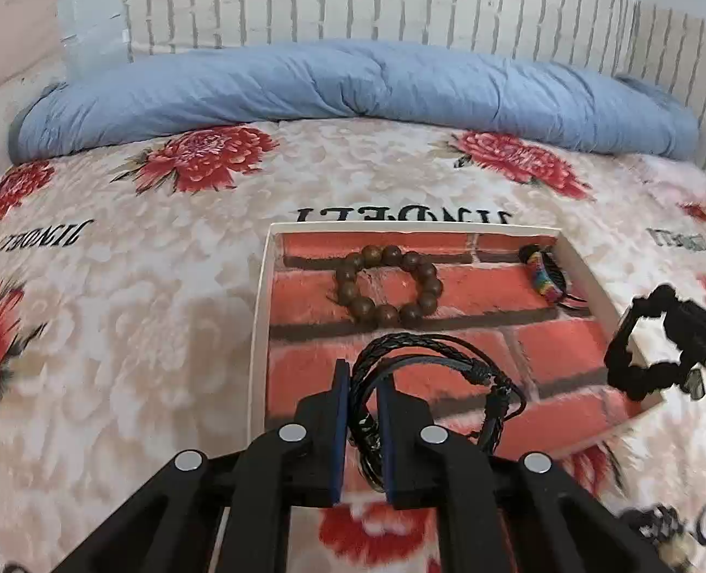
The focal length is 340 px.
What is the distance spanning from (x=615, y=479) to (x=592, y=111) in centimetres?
79.7

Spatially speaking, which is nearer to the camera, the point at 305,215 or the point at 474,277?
the point at 474,277

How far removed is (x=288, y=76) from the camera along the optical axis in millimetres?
555

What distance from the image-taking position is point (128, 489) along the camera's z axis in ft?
0.520

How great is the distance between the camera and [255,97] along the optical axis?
562 mm

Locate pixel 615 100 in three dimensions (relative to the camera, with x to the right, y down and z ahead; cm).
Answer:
(66.8, -47.7, 55.9)

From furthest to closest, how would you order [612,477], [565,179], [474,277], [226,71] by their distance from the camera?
[226,71] → [565,179] → [474,277] → [612,477]

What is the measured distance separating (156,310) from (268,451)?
25.6 cm

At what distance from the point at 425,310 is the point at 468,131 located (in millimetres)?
528

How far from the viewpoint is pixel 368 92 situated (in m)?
0.579

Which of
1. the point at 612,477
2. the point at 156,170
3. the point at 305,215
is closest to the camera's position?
the point at 612,477

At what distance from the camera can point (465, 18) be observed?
76.6 cm

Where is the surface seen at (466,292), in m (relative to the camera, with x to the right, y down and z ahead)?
(0.107, 0.006, 0.303)

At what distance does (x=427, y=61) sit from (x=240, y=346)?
2.285 ft

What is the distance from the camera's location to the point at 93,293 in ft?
0.907

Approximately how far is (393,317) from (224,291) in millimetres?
153

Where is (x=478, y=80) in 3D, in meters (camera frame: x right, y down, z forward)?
(0.272, -0.452, 0.596)

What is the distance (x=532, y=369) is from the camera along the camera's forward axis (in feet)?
0.805

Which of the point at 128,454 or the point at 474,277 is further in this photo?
the point at 474,277

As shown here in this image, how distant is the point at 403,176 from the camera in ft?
1.475

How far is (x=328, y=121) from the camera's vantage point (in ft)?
1.994

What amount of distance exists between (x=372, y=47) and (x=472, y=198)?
0.489m

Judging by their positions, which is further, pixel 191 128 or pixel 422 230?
pixel 191 128
